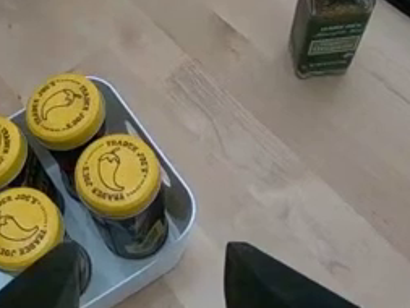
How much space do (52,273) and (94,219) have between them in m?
0.245

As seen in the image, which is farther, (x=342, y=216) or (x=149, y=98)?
(x=149, y=98)

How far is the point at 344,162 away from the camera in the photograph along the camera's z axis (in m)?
0.423

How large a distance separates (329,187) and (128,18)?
0.231 meters

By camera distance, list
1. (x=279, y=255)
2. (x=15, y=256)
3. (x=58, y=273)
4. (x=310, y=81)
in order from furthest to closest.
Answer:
(x=310, y=81) → (x=279, y=255) → (x=15, y=256) → (x=58, y=273)

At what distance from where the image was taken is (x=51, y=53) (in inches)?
18.47

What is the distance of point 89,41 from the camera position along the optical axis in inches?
18.70

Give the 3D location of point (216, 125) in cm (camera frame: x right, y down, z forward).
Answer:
(0.7, -2.3, 43.7)

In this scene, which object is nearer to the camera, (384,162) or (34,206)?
(34,206)

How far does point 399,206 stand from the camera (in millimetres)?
408

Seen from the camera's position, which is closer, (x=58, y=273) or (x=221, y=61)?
(x=58, y=273)

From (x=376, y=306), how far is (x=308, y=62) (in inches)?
7.39

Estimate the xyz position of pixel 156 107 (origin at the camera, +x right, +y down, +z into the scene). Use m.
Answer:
(-0.043, -0.039, 0.444)

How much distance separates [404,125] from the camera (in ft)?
1.433

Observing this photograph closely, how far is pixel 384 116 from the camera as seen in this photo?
1.445 feet

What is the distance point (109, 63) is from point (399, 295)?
289 millimetres

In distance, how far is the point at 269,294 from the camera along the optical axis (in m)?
0.083

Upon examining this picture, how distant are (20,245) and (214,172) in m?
0.183

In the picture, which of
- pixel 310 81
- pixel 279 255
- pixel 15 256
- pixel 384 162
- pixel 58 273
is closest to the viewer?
pixel 58 273

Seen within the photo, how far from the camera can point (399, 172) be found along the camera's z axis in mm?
420

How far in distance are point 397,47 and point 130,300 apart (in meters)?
0.297

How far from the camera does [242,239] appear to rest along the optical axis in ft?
1.297

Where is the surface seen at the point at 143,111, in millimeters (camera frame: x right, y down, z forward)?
(-53, -36, 443)
